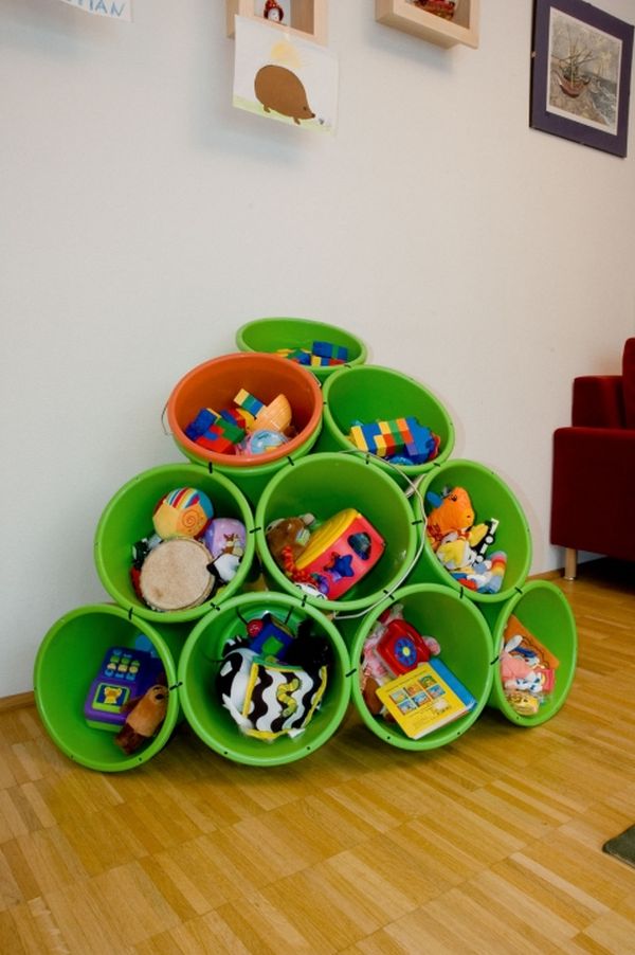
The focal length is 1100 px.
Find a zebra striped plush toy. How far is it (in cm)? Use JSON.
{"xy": [269, 690], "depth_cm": 244.9}
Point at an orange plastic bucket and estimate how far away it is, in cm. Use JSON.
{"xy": [258, 384], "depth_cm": 278.8}
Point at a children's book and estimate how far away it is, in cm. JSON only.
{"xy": [425, 698], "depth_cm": 257.2}
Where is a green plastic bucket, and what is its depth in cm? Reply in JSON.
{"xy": [209, 668], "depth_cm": 264.6}
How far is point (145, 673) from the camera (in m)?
2.641
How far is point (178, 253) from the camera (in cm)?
293.3
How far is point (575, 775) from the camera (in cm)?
246.9
